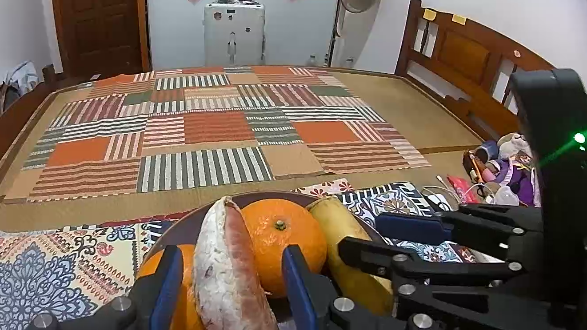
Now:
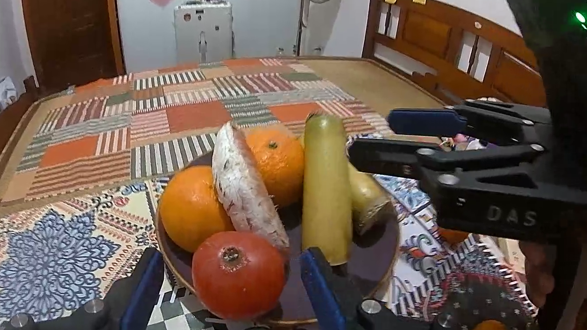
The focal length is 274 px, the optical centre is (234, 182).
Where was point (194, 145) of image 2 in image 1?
[208, 161]
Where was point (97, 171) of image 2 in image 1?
[104, 179]
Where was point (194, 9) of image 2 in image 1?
[226, 8]
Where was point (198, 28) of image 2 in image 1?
[228, 28]
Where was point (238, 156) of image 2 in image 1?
[226, 260]
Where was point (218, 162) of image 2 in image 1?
[200, 264]
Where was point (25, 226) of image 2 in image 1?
[7, 257]
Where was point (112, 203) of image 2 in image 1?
[95, 249]
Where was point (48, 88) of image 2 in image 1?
[72, 75]
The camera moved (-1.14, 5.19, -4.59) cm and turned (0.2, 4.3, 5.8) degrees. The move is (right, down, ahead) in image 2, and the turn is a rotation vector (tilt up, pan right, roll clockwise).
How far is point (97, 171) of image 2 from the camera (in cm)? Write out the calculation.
Same point in image 1: (104, 179)
Lens distortion: too large to triangulate
Depth by eye ~ 58.6 cm
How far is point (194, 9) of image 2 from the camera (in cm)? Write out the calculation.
Same point in image 1: (226, 8)
Lens distortion: too large to triangulate
Depth by eye ~ 139.6 cm
